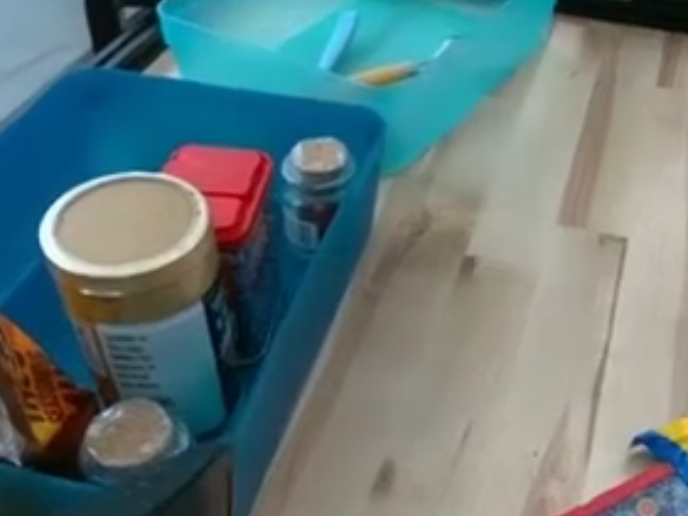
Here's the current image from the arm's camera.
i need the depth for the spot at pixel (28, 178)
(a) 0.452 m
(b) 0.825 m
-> a
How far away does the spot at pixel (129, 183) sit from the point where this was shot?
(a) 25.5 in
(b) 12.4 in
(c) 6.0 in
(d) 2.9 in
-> b
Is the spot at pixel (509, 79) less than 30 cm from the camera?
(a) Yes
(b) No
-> b
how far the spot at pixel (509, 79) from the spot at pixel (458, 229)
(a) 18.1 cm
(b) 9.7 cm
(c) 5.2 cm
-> a
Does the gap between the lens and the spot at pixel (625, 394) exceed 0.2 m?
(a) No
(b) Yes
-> b
